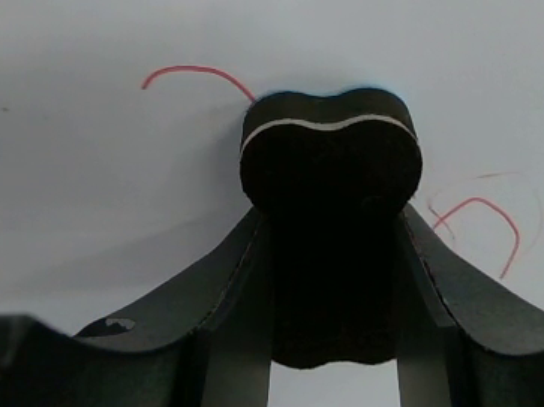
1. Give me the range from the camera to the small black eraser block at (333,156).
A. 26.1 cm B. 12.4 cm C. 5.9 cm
B. 12.4 cm
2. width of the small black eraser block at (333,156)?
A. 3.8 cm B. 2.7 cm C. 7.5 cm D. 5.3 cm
A. 3.8 cm
